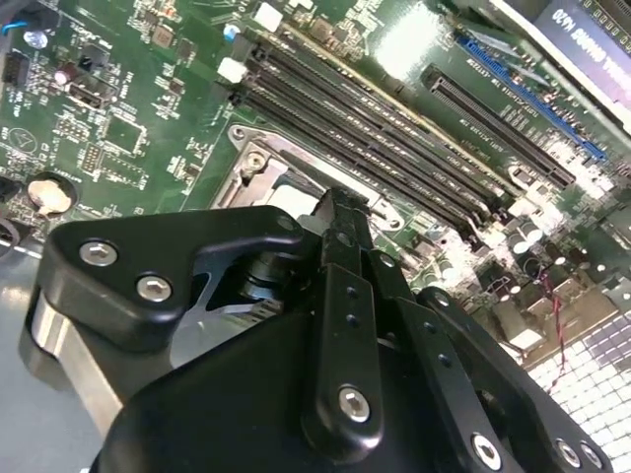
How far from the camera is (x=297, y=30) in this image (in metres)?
0.15

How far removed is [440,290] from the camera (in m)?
0.12

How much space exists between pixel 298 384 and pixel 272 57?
0.433 feet

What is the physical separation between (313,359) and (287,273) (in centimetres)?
4.1

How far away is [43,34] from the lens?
0.15 meters

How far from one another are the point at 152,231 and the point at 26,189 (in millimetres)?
163

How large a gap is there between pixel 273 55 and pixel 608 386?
224 millimetres

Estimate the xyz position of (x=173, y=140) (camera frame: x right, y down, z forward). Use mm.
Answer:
(-66, -44, 183)

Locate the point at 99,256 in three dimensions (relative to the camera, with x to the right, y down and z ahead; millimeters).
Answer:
(-39, 4, 70)

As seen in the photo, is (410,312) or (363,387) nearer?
(363,387)

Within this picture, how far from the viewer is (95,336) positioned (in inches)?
2.68

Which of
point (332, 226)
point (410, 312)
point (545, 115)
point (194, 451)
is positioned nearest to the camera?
point (194, 451)

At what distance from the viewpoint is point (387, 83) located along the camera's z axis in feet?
0.55

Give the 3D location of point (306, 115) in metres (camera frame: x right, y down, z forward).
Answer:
(-0.003, -0.053, 0.175)

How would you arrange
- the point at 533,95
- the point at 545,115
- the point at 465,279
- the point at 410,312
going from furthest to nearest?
the point at 465,279
the point at 545,115
the point at 533,95
the point at 410,312

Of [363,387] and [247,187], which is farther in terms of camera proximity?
[247,187]

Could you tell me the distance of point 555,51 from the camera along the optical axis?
96 millimetres

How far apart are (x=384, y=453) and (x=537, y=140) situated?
17.2 cm

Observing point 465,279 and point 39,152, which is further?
point 465,279

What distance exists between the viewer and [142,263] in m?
0.07

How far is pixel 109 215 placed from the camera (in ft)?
0.68

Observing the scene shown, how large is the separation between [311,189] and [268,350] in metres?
0.13

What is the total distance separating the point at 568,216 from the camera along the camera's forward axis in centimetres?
20.9
